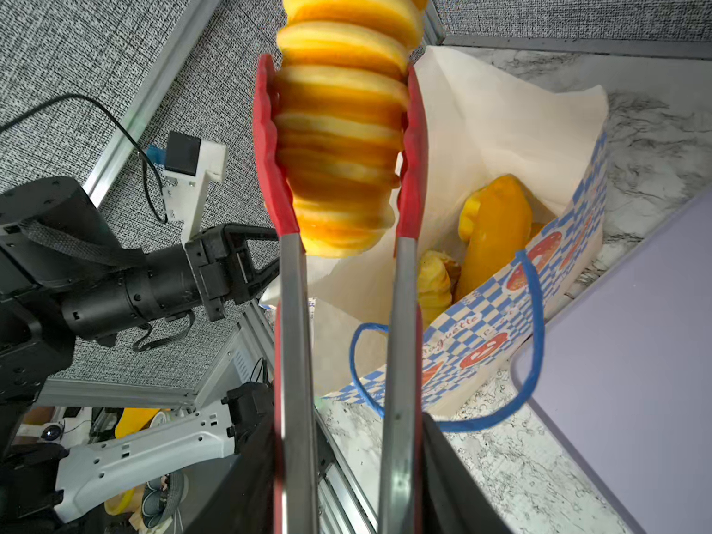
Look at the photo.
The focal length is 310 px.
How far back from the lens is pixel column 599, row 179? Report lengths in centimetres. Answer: roughly 21.5 cm
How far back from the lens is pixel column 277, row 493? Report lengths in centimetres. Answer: roughly 7.4 cm
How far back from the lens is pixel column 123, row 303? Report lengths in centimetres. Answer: roughly 24.7 cm
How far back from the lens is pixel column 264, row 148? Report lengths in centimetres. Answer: roughly 10.2 cm
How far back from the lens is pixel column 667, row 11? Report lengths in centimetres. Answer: roughly 41.0 cm
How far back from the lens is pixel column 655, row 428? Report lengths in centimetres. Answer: roughly 31.8 cm
